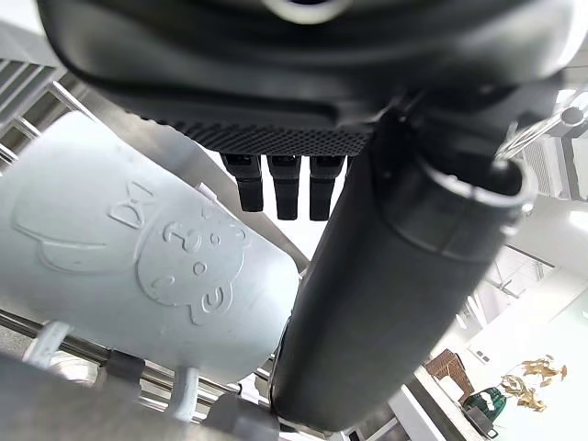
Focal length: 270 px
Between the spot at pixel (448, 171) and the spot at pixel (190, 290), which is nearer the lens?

The closer one is the spot at pixel (448, 171).

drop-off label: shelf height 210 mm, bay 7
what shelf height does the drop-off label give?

the label gives a shelf height of 210 mm.

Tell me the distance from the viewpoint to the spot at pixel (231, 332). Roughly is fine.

12cm from the camera.

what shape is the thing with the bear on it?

roughly a cylinder

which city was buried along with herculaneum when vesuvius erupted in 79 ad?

pompeii

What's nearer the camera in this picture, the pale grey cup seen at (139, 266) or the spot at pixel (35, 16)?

Closer: the pale grey cup seen at (139, 266)

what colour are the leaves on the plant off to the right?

they're a golden tan colour.

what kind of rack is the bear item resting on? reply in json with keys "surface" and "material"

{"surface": "wire rack", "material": "metal"}

